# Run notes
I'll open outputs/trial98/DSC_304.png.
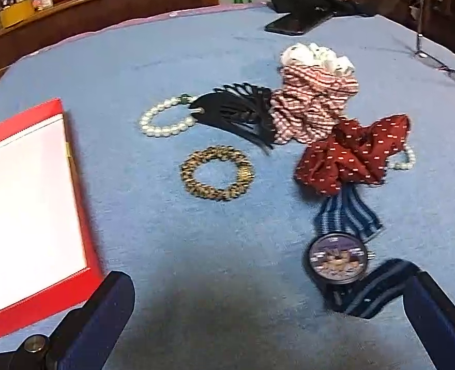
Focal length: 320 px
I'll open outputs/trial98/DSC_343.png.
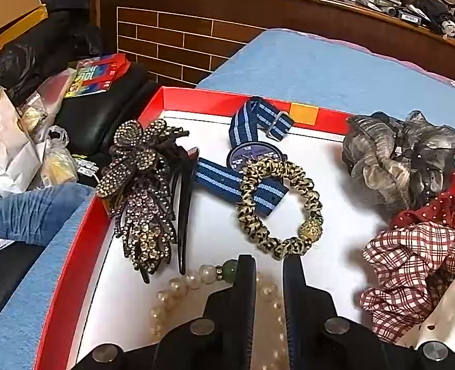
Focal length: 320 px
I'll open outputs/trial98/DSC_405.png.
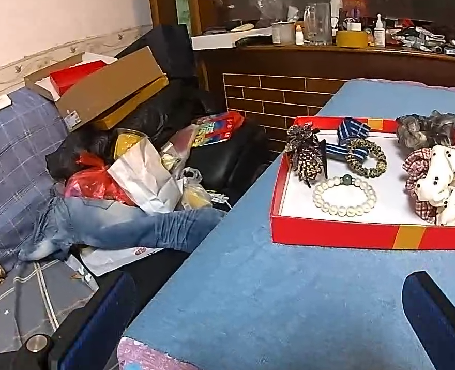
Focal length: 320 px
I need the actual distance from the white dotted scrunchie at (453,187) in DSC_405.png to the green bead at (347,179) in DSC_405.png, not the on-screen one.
12 cm
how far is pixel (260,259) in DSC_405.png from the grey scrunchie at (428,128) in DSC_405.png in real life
29 cm
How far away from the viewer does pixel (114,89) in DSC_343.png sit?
83 cm
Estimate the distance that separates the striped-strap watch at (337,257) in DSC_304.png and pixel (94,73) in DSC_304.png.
46 cm
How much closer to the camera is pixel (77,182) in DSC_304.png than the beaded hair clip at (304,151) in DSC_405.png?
10 cm
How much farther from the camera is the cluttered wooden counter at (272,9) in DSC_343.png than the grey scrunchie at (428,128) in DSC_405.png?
36 cm
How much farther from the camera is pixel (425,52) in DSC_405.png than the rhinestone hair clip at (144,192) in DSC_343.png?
63 cm
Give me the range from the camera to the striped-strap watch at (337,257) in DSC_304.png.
18 cm
